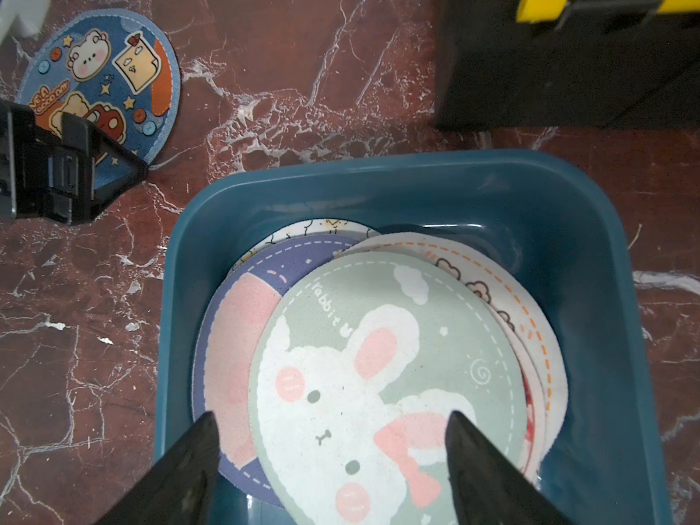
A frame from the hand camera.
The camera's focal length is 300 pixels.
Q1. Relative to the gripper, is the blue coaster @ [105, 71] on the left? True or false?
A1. True.

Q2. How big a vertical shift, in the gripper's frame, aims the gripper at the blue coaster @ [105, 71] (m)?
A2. Nudge it 0.111m up.

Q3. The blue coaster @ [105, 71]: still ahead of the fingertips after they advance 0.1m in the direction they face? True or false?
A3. True.

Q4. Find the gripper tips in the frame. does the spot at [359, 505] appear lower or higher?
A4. The spot at [359, 505] is lower in the frame.

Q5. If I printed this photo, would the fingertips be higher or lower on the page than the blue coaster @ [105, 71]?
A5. In the photo, the fingertips appear lower than the blue coaster @ [105, 71].

